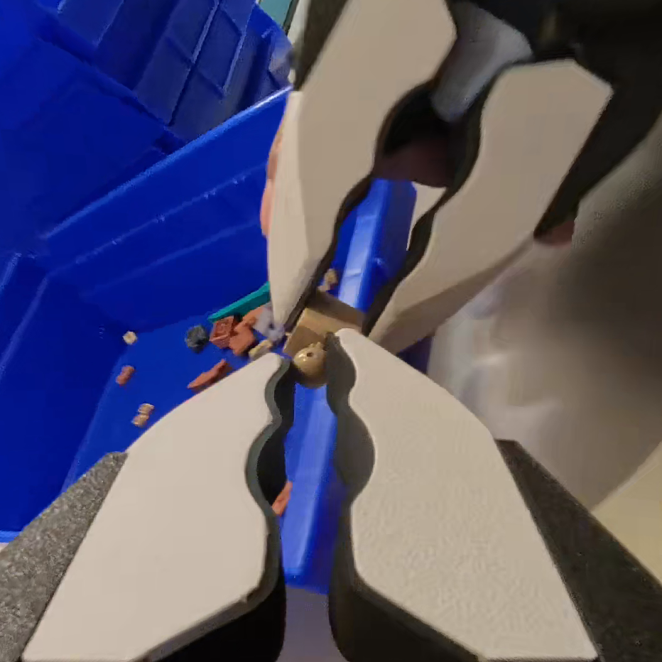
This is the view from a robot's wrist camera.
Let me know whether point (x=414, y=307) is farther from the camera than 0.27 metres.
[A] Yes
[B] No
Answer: B
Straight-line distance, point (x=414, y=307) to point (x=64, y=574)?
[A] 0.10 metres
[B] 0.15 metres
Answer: A
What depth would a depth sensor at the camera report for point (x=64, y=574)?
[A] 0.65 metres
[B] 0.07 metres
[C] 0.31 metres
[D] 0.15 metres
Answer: B
